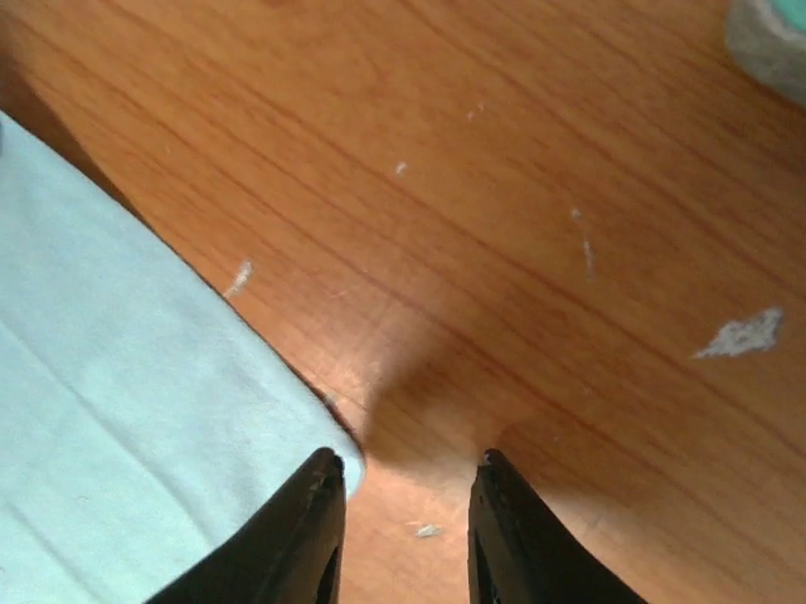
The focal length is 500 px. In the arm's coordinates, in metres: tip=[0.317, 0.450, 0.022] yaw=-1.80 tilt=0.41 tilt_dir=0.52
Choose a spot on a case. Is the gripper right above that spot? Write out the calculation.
Case: at (768, 38)
Spot straight below the gripper: (419, 451)
Offset right in the image ≈ 0.050 m
Offset up in the image ≈ 0.069 m
Image right, in the arm's axes = (cos(yaw), sin(yaw)) = (cos(-1.80), sin(-1.80)) = (-0.227, -0.974)
Image up, in the arm's axes = (-sin(yaw), cos(yaw)) = (0.974, -0.227)
Move = offset right * image right + offset up * image up = 0.050 * (-0.227, -0.974) + 0.069 * (0.974, -0.227) = (0.056, -0.064) m
New position = tip + move = (0.317, 0.450) + (0.056, -0.064) = (0.373, 0.386) m
Length of the move = sqrt(0.056^2 + (-0.064)^2) = 0.085 m
Lined up (within 0.02 m)? 0.085 >= 0.02, so no
